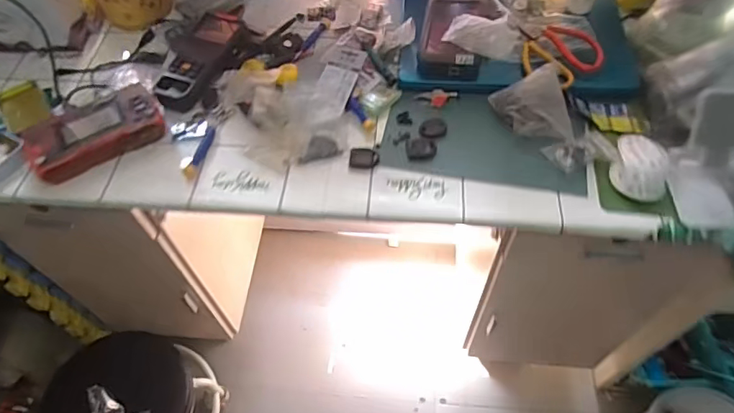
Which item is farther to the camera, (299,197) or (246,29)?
(246,29)

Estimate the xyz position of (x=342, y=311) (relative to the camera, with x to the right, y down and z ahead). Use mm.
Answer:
(-62, 273, 1316)

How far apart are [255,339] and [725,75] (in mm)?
1097

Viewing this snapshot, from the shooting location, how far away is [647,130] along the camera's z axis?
695 millimetres

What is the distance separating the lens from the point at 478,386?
1211 millimetres

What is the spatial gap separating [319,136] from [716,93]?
0.468 meters

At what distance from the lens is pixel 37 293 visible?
0.962 metres

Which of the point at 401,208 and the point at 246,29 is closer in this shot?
the point at 401,208

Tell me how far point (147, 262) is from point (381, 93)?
0.706 metres

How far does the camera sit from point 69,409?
3.383 feet

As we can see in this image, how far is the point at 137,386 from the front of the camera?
102.0cm

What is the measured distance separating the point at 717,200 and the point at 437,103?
36.4 centimetres

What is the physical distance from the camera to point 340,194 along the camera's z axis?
2.135 ft

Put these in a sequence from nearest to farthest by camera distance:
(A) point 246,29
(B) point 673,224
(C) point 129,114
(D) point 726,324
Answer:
(B) point 673,224 < (C) point 129,114 < (A) point 246,29 < (D) point 726,324

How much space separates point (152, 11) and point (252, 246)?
1.874 feet

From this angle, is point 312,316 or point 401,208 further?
point 312,316

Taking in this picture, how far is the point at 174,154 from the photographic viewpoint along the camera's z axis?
2.304 feet

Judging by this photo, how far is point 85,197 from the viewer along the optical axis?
661 millimetres

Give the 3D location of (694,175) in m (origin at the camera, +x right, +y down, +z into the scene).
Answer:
(0.387, -0.037, 0.600)

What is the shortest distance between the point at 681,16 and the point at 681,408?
0.782 m

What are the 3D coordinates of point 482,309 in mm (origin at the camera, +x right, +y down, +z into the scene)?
(205, 182, 902)

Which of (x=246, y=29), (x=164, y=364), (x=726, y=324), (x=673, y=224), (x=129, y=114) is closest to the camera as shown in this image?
(x=673, y=224)

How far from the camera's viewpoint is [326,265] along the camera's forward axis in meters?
1.379
